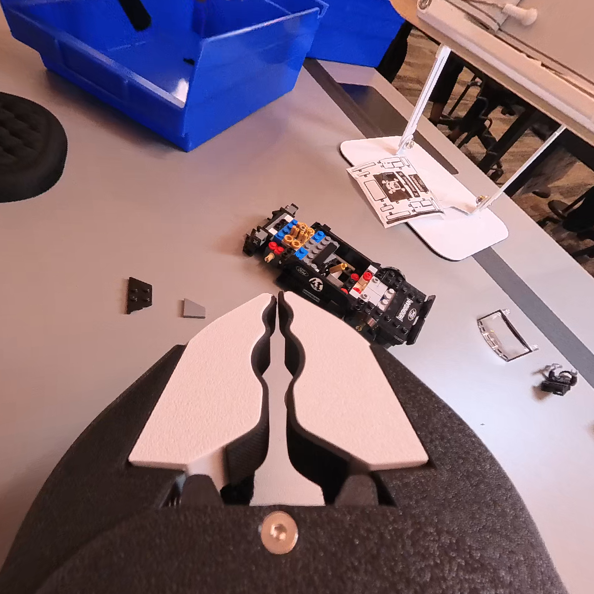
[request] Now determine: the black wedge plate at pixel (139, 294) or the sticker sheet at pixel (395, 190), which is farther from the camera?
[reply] Looks like the sticker sheet.
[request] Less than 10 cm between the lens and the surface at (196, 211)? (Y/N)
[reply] N.
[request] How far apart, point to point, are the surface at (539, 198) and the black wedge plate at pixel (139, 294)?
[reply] About 306.4 cm apart.
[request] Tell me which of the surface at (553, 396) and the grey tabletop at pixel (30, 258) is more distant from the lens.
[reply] It would be the surface at (553, 396).
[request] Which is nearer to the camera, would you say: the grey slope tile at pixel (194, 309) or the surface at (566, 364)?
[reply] The grey slope tile at pixel (194, 309).
